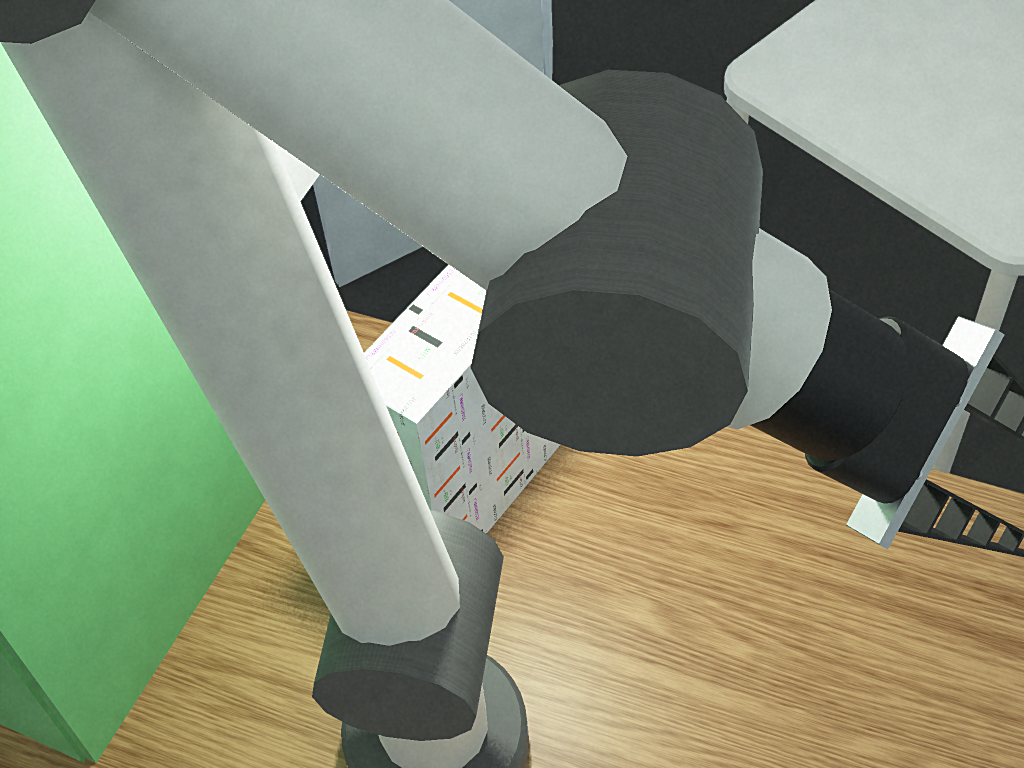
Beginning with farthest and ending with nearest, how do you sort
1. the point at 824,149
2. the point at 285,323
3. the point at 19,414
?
the point at 824,149
the point at 19,414
the point at 285,323

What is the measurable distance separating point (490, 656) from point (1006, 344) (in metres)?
1.256

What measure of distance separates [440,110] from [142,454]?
53.3 centimetres

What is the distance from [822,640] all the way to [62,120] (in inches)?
27.76

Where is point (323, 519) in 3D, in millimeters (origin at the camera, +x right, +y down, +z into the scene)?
(-90, 65, 706)

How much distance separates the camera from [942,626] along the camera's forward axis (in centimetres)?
104.5

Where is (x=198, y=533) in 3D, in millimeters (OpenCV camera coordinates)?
(-222, 106, 1049)

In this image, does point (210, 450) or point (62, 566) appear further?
point (210, 450)

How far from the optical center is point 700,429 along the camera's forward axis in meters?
0.522

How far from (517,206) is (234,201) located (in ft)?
0.405

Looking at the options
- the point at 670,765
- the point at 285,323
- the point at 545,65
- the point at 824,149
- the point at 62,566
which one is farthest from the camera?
the point at 545,65

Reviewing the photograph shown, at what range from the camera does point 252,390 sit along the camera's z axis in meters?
0.624

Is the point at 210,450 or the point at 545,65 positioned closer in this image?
the point at 210,450

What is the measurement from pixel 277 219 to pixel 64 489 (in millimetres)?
365

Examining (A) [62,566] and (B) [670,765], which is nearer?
(A) [62,566]

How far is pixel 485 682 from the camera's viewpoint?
39.35 inches

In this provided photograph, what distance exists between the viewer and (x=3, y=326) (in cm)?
76.7

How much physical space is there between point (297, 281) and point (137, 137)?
10.6 cm

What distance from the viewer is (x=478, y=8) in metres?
1.938

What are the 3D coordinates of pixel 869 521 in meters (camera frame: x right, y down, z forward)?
(0.149, 0.057, 0.619)

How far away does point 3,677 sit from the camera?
0.925 metres

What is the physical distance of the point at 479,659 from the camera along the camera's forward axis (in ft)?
2.759

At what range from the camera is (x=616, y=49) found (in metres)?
2.455
